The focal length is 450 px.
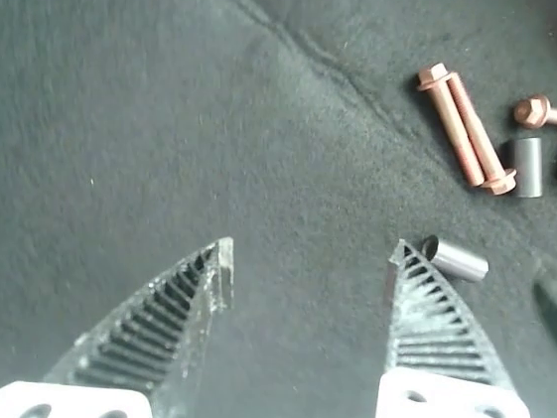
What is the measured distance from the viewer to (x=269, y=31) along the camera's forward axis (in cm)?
23.9

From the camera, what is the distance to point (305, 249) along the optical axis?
0.831ft

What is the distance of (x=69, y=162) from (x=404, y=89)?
0.605 feet

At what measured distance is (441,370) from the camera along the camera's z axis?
0.087 meters

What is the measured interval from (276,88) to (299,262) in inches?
3.79

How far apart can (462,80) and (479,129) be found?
0.032 m

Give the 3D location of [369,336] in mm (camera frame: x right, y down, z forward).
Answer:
(53, 73, 267)

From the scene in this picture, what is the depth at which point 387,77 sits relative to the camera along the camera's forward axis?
25.3 centimetres

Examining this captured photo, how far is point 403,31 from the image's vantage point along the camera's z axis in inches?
9.96

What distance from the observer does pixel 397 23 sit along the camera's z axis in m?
0.252

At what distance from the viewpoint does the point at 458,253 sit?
0.855 feet

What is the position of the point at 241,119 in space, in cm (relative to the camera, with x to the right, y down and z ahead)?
(-2.0, -4.8, 23.9)

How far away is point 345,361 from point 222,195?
0.393ft

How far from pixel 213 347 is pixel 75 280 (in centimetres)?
8.1

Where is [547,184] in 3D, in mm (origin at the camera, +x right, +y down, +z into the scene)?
(163, -15, 279)

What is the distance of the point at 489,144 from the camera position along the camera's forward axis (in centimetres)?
25.7

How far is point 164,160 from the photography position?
234 millimetres
